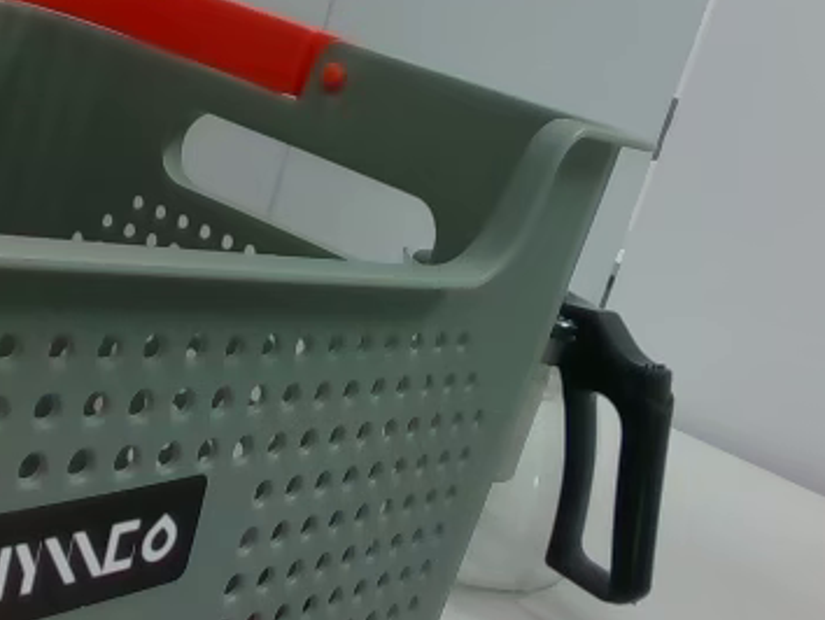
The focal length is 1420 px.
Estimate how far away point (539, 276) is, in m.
0.339
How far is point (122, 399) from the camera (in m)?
0.238
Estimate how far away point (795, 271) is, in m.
0.914
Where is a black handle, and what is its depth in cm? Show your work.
Pixel: (600, 362)
Endpoints: (608, 600), (611, 313)
Size in the image = √((611 - 608)² + (600 - 313)²) = 287 px
Actual size ≈ 10.9 cm
Depth = focal length × actual size / size in the image = 1420 × 10.9 / 287 = 53.9 cm
